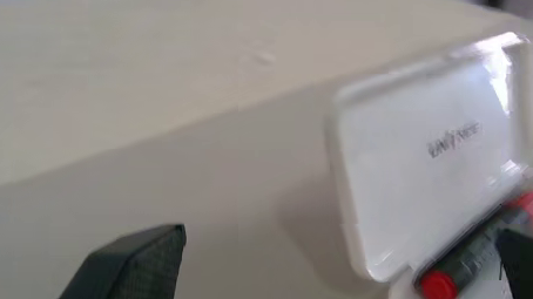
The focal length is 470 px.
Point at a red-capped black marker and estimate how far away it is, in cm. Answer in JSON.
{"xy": [443, 281], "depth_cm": 21.4}
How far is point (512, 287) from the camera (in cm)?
9.8
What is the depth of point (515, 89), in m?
0.279
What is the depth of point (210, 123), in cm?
35.5
